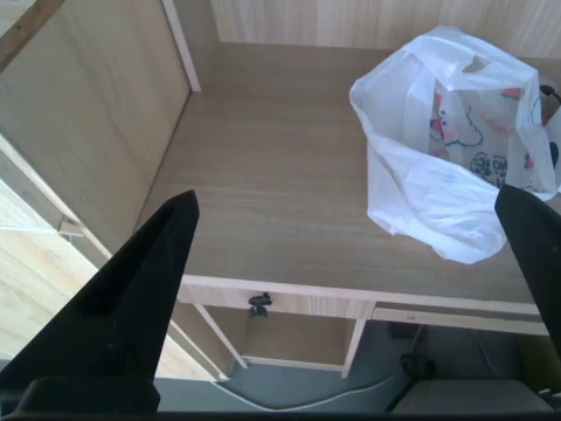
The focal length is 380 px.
Tell me the distance from the viewpoint to point (400,366).
101.3 cm
Tell me the distance from the viewpoint to the printed pack near (468,123).
56.3 cm
Tell me the distance from the viewpoint to point (246,262).
46.1 cm
Tell me the distance from the viewpoint to point (98,352).
7.8 cm
Tell me the distance from the viewpoint to point (151,278).
9.9 cm
Tell me the distance from the viewpoint to point (348,235).
47.4 cm
Give the depth of point (270,19) relative to the camera.
67.1 cm
